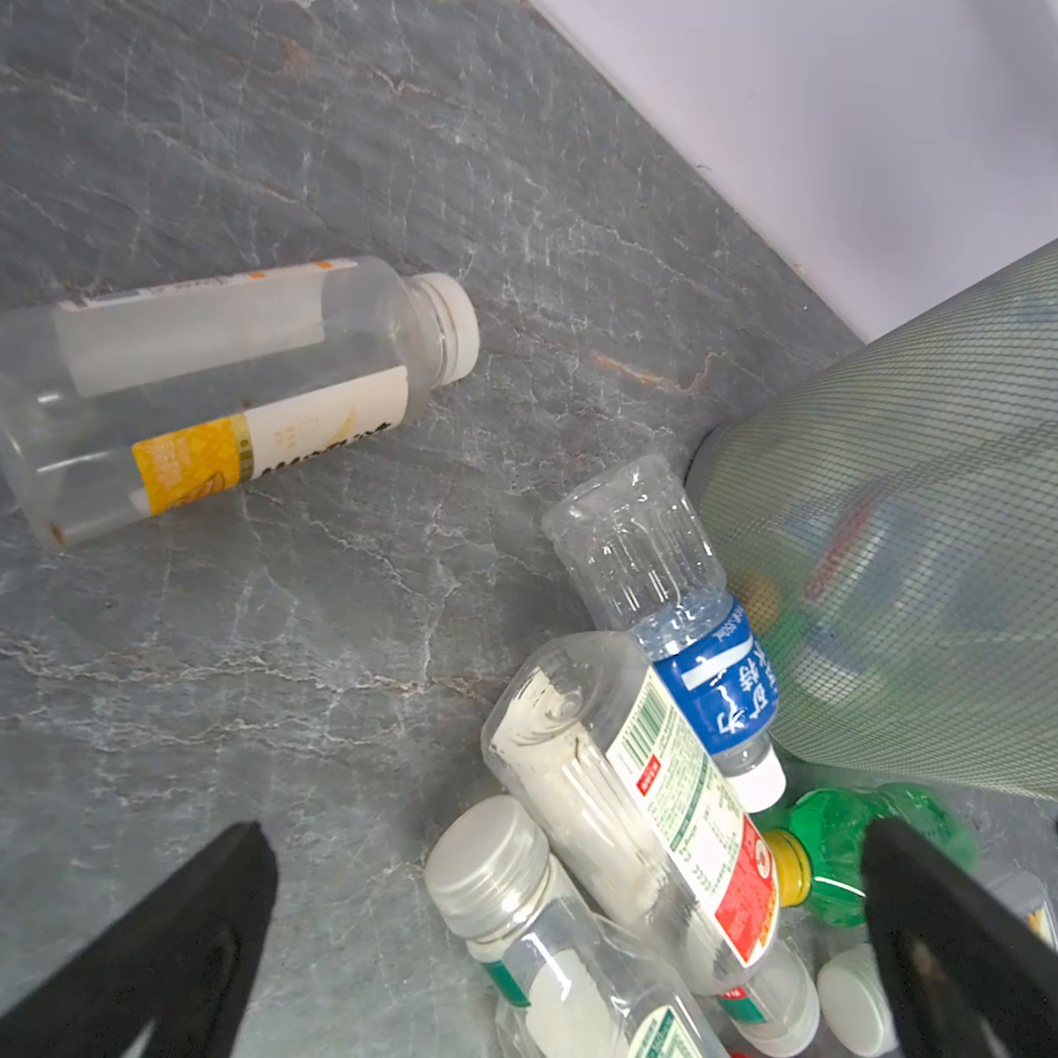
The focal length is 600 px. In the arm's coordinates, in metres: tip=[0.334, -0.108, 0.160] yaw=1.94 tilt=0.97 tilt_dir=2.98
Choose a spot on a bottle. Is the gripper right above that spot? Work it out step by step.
Bottle: pixel (141, 398)
Going straight down, the gripper lands at: (302, 793)
Offset right in the picture ≈ -0.067 m
Offset up in the picture ≈ 0.095 m
Picture right, in the arm's axes = (cos(yaw), sin(yaw)) = (cos(1.94), sin(1.94)) = (-0.361, 0.933)
Picture up, in the arm's axes = (-sin(yaw), cos(yaw)) = (-0.933, -0.361)
Move = offset right × picture right + offset up × picture up = -0.067 × (-0.361, 0.933) + 0.095 × (-0.933, -0.361) = (-0.064, -0.097) m
Goal = tip + move = (0.334, -0.108) + (-0.064, -0.097) = (0.270, -0.205) m
Distance to move = √((-0.064)² + (-0.097)²) = 0.116 m
Lined up (within 0.02 m)? 0.116 ≥ 0.02, so no
